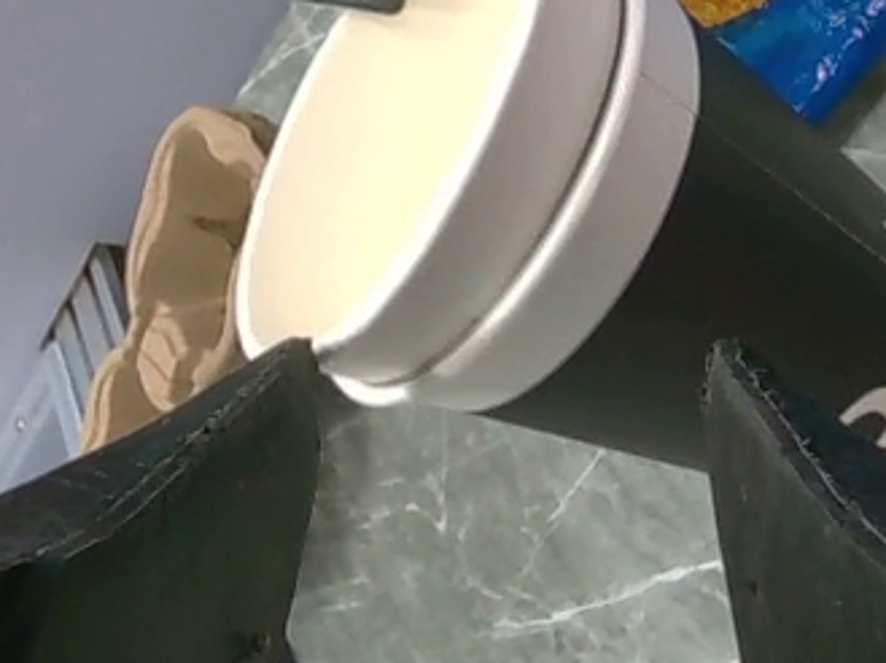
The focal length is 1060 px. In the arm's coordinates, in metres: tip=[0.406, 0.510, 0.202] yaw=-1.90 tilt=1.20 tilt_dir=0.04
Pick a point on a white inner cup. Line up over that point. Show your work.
White inner cup: pixel (445, 122)
Spot straight below the gripper: (541, 358)
Offset right in the image ≈ -0.037 m
Offset up in the image ≈ 0.046 m
Image right, in the arm's axes = (cos(yaw), sin(yaw)) = (cos(-1.90), sin(-1.90)) = (-0.323, -0.946)
Image up, in the arm's axes = (-sin(yaw), cos(yaw)) = (0.946, -0.323)
Move = offset right × image right + offset up × image up = -0.037 × (-0.323, -0.946) + 0.046 × (0.946, -0.323) = (0.055, 0.020) m
New position = tip + move = (0.406, 0.510) + (0.055, 0.020) = (0.461, 0.530) m
Length of the move = √(0.055² + 0.020²) = 0.059 m
Lined up to begin with (within 0.02 m)? 0.059 ≥ 0.02, so no
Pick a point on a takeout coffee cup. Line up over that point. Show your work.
Takeout coffee cup: pixel (529, 192)
Spot straight below the gripper: (541, 358)
Offset right in the image ≈ 0.011 m
Offset up in the image ≈ 0.022 m
Image right, in the arm's axes = (cos(yaw), sin(yaw)) = (cos(-1.90), sin(-1.90)) = (-0.323, -0.946)
Image up, in the arm's axes = (-sin(yaw), cos(yaw)) = (0.946, -0.323)
Move = offset right × image right + offset up × image up = 0.011 × (-0.323, -0.946) + 0.022 × (0.946, -0.323) = (0.017, -0.018) m
New position = tip + move = (0.406, 0.510) + (0.017, -0.018) = (0.423, 0.492) m
Length of the move = √(0.017² + (-0.018)²) = 0.025 m
Lined up to begin with (within 0.02 m)? 0.025 ≥ 0.02, so no
